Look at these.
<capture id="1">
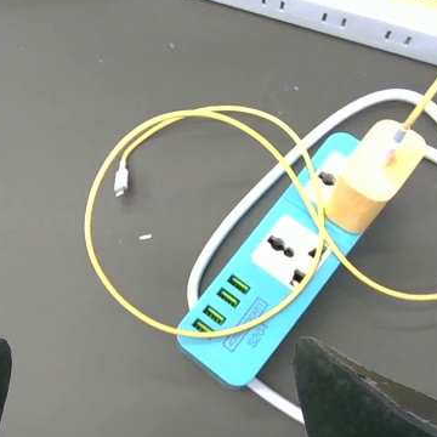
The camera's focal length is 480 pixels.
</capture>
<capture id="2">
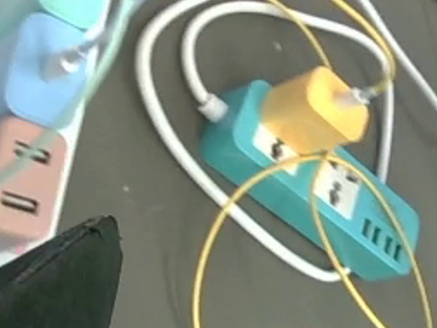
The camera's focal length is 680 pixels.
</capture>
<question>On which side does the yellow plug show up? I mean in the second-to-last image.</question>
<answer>Right.</answer>
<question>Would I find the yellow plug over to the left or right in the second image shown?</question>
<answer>Right.</answer>
